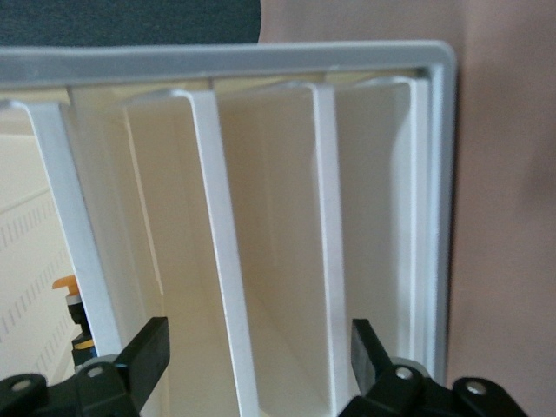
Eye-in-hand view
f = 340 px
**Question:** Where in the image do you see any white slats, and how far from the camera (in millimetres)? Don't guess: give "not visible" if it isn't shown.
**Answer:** (228, 261), 173 millimetres

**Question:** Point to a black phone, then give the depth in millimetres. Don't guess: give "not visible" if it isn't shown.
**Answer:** not visible

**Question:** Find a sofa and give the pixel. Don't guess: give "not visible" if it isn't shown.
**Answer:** not visible

